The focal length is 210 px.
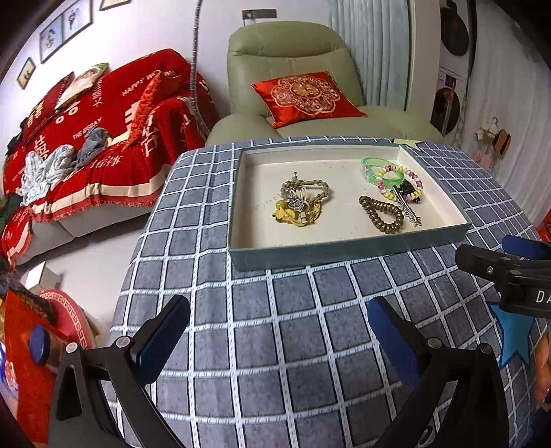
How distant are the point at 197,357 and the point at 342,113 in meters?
0.944

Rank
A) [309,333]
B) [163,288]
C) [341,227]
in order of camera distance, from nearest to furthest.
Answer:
[309,333]
[163,288]
[341,227]

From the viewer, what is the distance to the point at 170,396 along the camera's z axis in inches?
4.91

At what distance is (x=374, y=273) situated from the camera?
0.195 meters

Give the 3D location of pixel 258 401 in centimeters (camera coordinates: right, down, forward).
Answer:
(-1.5, 12.6, 12.5)

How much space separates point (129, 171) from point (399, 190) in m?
0.967

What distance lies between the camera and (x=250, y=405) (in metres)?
0.123

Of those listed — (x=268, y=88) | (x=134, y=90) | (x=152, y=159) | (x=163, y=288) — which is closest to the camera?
(x=163, y=288)

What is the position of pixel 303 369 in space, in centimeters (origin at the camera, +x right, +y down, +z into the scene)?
(2.0, 10.4, 14.2)

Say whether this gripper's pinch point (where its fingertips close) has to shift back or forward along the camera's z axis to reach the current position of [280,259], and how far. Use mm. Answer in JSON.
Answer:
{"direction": "forward", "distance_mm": 64}

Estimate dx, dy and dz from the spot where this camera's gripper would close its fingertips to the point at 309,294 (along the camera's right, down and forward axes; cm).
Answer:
(2.8, 1.9, 5.6)

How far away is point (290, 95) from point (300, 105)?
7.8 centimetres

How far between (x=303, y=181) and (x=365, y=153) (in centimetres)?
15.6

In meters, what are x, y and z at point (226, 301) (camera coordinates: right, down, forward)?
(-0.048, 0.061, 0.187)

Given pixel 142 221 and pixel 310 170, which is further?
pixel 142 221

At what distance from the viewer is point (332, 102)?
0.779 m

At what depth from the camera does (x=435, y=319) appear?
151 mm

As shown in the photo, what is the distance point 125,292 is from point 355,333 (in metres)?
0.240

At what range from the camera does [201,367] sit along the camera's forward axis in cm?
14.6

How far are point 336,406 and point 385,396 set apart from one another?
4.1 centimetres

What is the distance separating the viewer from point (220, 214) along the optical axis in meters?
0.268

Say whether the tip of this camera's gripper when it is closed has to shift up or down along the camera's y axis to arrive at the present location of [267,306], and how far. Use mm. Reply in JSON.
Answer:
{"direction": "down", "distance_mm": 28}

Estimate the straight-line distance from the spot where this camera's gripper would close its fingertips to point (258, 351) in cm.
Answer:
6.6

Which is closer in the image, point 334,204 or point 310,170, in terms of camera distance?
point 334,204

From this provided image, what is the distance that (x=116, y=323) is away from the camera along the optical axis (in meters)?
0.164

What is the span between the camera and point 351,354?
0.478ft

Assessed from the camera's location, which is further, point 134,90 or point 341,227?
point 134,90
